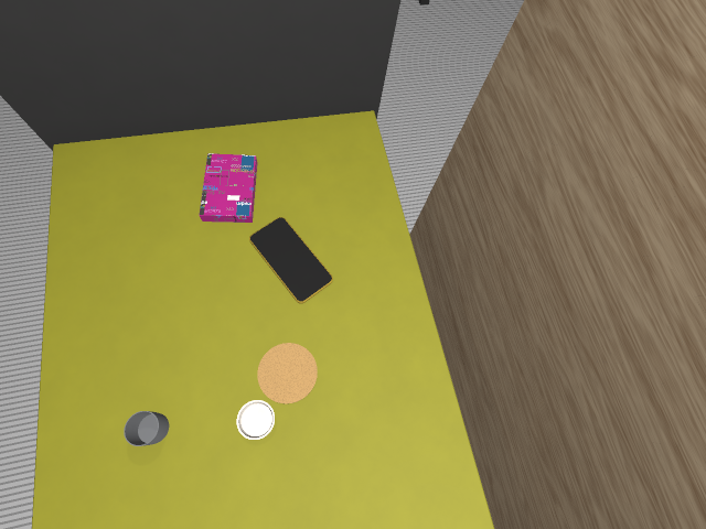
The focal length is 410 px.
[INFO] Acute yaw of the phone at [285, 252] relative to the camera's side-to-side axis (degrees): 51
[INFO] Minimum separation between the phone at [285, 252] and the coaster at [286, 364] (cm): 7.0
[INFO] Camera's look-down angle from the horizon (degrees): 68
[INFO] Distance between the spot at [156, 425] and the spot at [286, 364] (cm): 21.0
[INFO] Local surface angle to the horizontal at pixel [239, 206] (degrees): 0
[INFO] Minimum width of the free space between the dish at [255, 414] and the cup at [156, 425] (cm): 10.2
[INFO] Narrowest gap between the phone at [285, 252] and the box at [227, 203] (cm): 2.2
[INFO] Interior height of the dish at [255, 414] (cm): 1.1
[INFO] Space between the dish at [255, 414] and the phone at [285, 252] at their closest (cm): 16.9
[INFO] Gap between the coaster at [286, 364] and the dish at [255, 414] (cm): 0.9
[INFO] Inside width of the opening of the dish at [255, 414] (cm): 5.2
